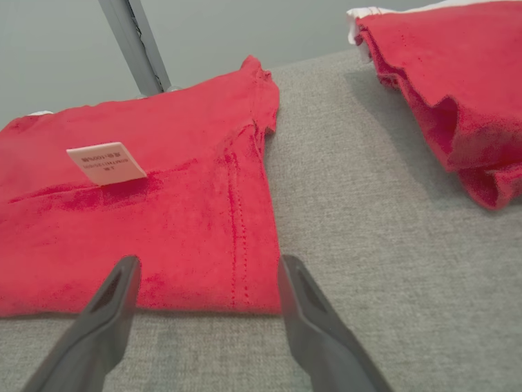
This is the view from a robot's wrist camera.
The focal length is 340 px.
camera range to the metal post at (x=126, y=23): 57.0 centimetres
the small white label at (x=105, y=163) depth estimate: 16.0 centimetres
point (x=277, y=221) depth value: 15.1 centimetres
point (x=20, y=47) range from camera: 56.9 centimetres
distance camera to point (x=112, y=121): 26.9 centimetres
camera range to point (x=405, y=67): 17.0 centimetres
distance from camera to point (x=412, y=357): 10.3 centimetres
